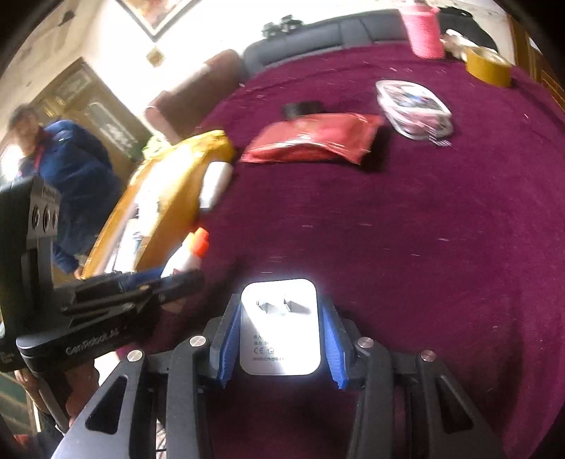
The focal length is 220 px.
**the depth at point (285, 207) in inches? No need to be exact. Reply in plain English.**
The camera is 8 inches from point (285, 207).

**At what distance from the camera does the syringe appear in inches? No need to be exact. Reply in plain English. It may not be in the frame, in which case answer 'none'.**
none

**So how far away from us is point (247, 194) in this picture in inches? No need to be exact. Reply in plain English.**
That's 9 inches.

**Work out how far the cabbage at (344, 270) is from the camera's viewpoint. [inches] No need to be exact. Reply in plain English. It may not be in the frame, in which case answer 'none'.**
none

**What's the depth of the white plug adapter in this frame in inches? No need to be exact. Reply in plain English. It may not be in the frame, in which case answer 'none'.**
It's roughly 4 inches from the lens.

**How far away from the viewer does the bottle at (192, 252) sit in inches? No need to be exact. Reply in plain English. It may not be in the frame, in which case answer 'none'.**
It's 6 inches away.

